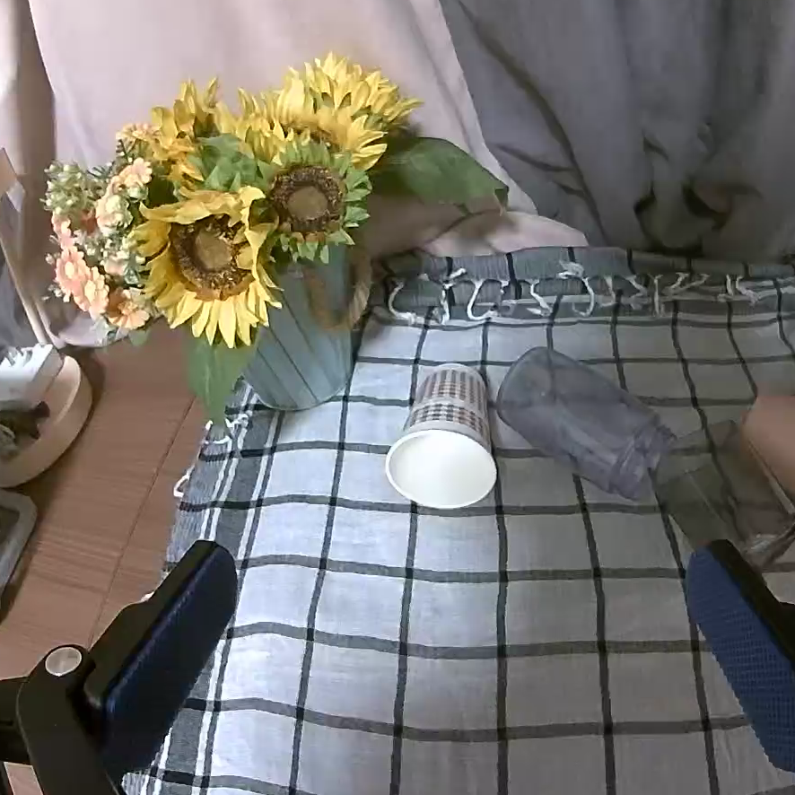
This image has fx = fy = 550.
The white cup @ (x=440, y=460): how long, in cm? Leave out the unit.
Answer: 10
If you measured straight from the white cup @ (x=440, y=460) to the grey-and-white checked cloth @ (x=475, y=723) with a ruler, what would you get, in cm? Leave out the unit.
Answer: 17
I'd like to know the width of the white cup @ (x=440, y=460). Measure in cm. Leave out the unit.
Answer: 6
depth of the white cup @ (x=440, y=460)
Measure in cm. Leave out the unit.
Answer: 36
